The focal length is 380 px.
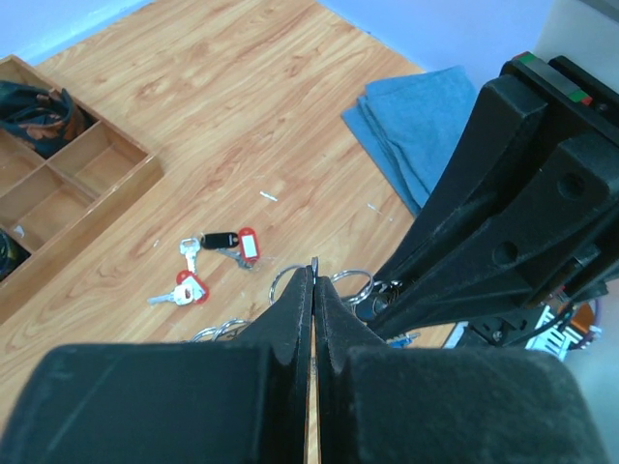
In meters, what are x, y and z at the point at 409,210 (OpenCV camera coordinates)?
(0.132, -0.035, 0.532)

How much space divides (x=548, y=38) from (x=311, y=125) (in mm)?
468

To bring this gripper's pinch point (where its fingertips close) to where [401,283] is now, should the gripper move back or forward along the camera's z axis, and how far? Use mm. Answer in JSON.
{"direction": "forward", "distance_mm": 19}

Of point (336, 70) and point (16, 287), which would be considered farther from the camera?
point (336, 70)

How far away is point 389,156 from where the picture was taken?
0.562 m

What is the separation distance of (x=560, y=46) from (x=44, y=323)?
0.508 m

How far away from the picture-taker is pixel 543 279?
15.4 centimetres

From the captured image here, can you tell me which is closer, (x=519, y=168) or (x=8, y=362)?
(x=519, y=168)

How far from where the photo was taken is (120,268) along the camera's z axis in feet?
1.479

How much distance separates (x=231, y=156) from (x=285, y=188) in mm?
93

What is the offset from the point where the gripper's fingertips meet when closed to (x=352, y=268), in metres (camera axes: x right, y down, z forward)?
(0.048, 0.024, 0.338)

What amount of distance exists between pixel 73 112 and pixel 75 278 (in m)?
0.196

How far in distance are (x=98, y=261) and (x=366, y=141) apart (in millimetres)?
399

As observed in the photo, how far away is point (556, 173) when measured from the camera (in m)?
0.113

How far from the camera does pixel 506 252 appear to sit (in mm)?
136

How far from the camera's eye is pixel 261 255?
1.575 feet

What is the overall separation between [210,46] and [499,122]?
614 millimetres

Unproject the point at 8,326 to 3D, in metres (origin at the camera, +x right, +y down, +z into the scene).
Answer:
(-0.337, 0.100, 0.410)

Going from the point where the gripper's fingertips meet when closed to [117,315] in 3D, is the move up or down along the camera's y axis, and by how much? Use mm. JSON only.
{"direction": "down", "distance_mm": 73}

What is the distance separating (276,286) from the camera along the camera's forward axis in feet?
1.528

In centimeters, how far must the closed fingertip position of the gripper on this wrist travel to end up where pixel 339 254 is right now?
34.6

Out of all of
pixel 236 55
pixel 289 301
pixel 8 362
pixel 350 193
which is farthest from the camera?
pixel 236 55

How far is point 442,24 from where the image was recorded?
647mm

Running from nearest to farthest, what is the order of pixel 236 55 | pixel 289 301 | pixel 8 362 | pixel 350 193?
1. pixel 289 301
2. pixel 8 362
3. pixel 350 193
4. pixel 236 55

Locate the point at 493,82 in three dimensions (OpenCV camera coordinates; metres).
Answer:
(0.060, -0.052, 0.127)

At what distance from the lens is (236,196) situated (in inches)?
20.10

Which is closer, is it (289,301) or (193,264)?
(289,301)
